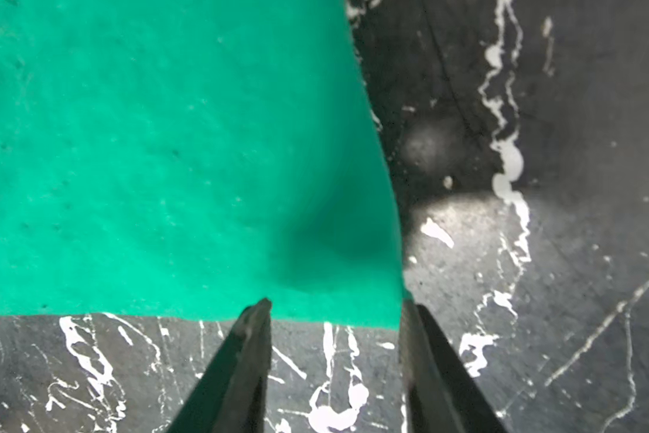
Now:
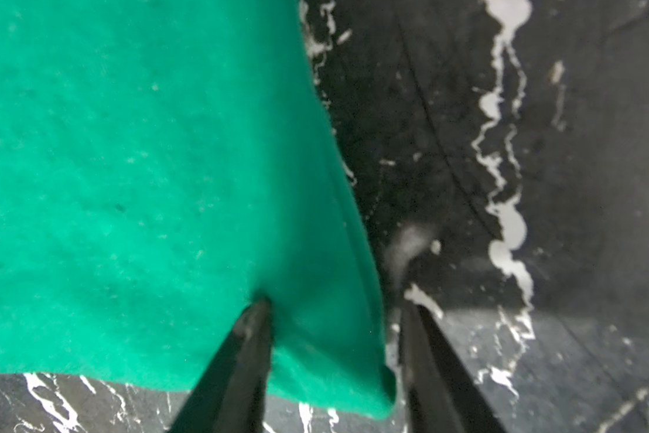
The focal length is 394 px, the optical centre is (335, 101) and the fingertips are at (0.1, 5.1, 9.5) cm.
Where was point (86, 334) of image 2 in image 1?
[140, 267]
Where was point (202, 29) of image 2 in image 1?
out of view
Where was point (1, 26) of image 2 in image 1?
out of view
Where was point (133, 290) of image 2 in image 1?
[176, 234]
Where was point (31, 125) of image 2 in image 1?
[115, 71]
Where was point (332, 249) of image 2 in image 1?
[358, 193]
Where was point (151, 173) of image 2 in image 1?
[207, 119]
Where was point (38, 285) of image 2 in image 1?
[104, 220]
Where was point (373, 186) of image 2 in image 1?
[396, 130]
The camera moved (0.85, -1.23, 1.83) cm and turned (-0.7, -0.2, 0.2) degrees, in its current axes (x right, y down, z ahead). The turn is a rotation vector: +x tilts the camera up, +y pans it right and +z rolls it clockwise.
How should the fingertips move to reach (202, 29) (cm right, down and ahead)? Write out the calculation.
In image 1: out of view, so can't triangulate
Estimated depth ≈ 7.6 cm
Right of the camera = (x - centre x) · depth / focal length = (202 - 335) · 7.6 / 394 = -2.6 cm
Down from the camera = (y - centre y) · depth / focal length = (29 - 101) · 7.6 / 394 = -1.4 cm
Offset = (right, down, depth) - fingertips = (-2.6, -1.4, 7.6) - (0.1, 5.1, 9.5) = (-2.7, -6.5, -1.9) cm
Is that point where the fingertips would close? no
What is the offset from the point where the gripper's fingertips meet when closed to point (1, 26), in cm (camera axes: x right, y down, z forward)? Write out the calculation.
In image 1: out of view, so can't triangulate
Estimated depth ≈ 8.8 cm
Right of the camera = (x - centre x) · depth / focal length = (1 - 335) · 8.8 / 394 = -7.5 cm
Down from the camera = (y - centre y) · depth / focal length = (26 - 101) · 8.8 / 394 = -1.7 cm
Offset = (right, down, depth) - fingertips = (-7.5, -1.7, 8.8) - (0.1, 5.1, 9.5) = (-7.6, -6.8, -0.7) cm
Is that point where the fingertips would close? no
